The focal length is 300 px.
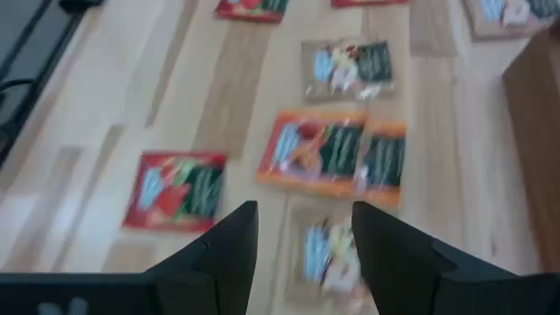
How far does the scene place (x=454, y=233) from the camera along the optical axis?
0.653 feet

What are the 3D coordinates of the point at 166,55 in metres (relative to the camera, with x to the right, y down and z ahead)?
(-0.116, -0.105, 0.304)

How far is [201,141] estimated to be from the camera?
256 millimetres

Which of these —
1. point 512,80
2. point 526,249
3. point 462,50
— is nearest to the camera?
point 526,249

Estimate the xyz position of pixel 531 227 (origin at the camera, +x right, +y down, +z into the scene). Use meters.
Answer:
(0.164, 0.046, 0.193)

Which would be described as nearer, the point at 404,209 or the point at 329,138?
the point at 404,209

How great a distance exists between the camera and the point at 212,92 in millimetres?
276

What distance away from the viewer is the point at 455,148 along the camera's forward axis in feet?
0.73

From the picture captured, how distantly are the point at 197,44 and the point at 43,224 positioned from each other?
0.703 feet

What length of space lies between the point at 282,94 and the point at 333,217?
117 mm

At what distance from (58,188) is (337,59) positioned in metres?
0.27

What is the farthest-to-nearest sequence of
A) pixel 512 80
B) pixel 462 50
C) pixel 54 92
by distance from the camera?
pixel 54 92, pixel 462 50, pixel 512 80

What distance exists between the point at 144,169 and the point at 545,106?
293mm

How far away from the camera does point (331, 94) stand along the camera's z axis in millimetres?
254

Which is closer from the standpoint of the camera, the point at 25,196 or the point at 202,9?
the point at 25,196

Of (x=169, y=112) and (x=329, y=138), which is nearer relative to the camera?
(x=329, y=138)

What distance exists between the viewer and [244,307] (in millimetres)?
84

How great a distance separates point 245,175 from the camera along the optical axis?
23.8 cm

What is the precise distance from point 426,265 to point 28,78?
1.346ft

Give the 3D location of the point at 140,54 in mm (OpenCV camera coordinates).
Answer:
(-147, -108, 310)

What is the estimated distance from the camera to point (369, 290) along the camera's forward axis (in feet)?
0.62

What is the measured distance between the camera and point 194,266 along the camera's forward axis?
0.198 feet

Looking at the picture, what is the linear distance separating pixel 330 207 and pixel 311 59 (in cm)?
13.7
